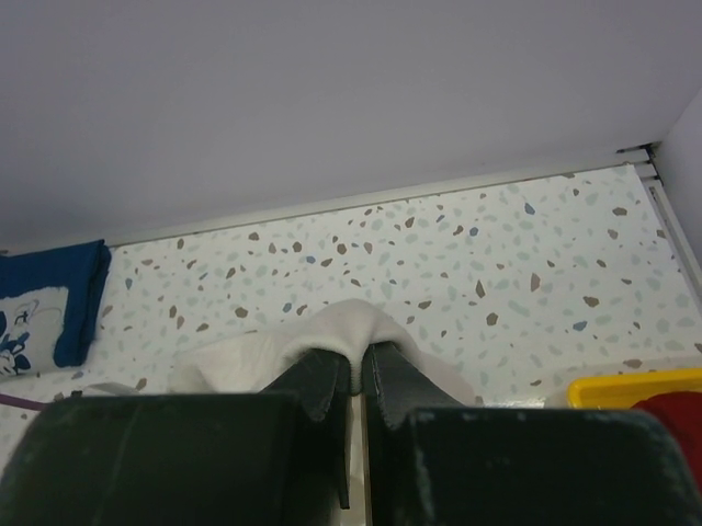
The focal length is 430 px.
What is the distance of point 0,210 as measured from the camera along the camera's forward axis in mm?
671

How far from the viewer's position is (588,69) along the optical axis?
51.9cm

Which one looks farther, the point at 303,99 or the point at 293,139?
the point at 293,139

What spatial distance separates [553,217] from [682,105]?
0.226m

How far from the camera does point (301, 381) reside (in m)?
0.085

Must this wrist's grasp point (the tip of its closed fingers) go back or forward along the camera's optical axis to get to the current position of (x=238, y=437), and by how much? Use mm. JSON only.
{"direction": "back", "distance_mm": 118}

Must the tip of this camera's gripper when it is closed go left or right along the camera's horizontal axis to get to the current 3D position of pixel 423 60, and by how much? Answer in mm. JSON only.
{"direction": "right", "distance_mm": 74}

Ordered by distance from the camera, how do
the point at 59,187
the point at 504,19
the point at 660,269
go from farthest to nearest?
the point at 59,187
the point at 660,269
the point at 504,19

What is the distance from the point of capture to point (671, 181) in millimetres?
637

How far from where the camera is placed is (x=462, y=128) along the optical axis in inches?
23.37

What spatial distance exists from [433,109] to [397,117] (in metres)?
0.048

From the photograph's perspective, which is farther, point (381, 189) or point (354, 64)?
point (381, 189)

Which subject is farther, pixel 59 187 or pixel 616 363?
pixel 59 187

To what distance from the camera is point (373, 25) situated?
0.444 meters

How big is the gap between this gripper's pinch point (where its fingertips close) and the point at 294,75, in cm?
42.4

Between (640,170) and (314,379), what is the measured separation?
733mm

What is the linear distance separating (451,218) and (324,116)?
9.48 inches

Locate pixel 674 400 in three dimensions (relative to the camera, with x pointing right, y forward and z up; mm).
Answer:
(335, 455, -140)

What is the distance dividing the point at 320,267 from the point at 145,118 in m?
0.302

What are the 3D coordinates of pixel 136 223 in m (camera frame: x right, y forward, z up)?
(-0.379, 0.729, 0.080)

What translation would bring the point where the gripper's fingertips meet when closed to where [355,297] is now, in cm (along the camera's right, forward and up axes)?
(-0.4, 47.3, -2.2)

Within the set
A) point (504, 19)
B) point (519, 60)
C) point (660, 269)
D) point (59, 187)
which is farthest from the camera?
point (59, 187)

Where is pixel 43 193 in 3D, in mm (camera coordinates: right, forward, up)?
(-475, 640, 115)

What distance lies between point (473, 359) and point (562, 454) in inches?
21.87

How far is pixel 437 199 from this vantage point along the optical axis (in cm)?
66.9

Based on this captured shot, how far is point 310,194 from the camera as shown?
2.289 feet

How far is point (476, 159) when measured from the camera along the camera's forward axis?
2.149 feet
